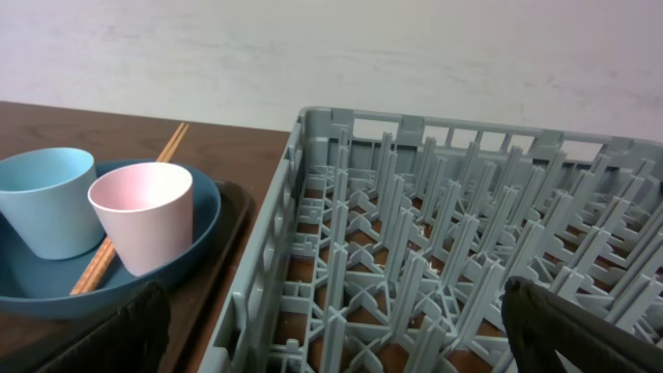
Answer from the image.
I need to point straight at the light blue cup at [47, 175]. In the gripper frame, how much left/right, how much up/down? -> left 258 millimetres, down 47 millimetres
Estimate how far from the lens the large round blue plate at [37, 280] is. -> ~286 millimetres
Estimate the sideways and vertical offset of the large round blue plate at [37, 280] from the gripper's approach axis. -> left 251 millimetres, down 122 millimetres
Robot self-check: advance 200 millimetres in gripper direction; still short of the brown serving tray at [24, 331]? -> no
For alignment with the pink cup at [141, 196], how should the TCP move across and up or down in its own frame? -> left 171 millimetres, down 64 millimetres
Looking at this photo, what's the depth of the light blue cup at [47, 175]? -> ~303 millimetres
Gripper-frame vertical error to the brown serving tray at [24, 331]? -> down 133 millimetres
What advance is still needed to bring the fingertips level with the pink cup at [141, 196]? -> ~199 millimetres
